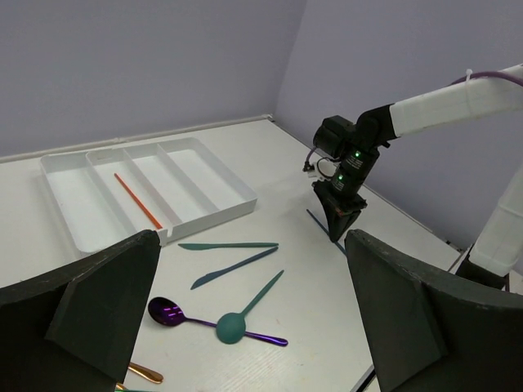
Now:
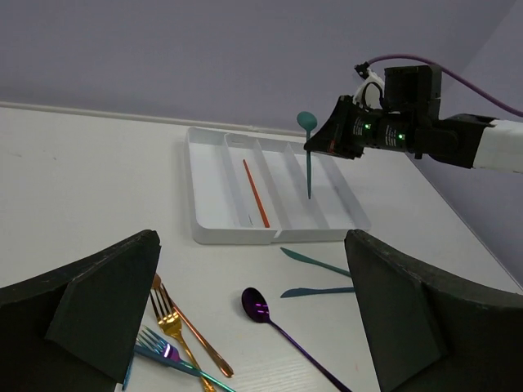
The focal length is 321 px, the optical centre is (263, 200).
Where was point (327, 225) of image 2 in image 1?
[216, 208]
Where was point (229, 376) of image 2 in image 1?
[159, 382]
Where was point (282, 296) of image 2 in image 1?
[192, 287]
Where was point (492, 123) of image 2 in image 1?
moved
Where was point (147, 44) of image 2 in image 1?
out of view
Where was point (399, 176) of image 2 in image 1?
[273, 144]
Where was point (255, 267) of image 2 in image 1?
[157, 271]
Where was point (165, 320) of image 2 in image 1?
hidden
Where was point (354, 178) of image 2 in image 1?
[232, 158]
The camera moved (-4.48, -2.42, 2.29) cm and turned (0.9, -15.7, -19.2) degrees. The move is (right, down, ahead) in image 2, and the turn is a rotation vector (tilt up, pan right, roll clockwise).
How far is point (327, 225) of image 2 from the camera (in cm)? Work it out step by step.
Same point in image 1: (216, 208)
Lens distortion: small
Corrected for the turn = (216, 208) rotated by (-0.9, 15.7, 19.2) degrees = (302, 212)
Shift in x = 302 − 327 = -25 px
Pixels from centre = 302 − 263 = 39 px
Depth = (focal length × move right − pixels from centre × move ahead) / shift = (321 × (-4.48) − 39 × 2.29) / (-25) = (-1438.08 − 89.31) / (-25) = -1527.39 / (-25) = 61.1 cm
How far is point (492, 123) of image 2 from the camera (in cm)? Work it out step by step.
Same point in image 1: it moved, so can't triangulate
Depth by eye ≈ 38.6 cm
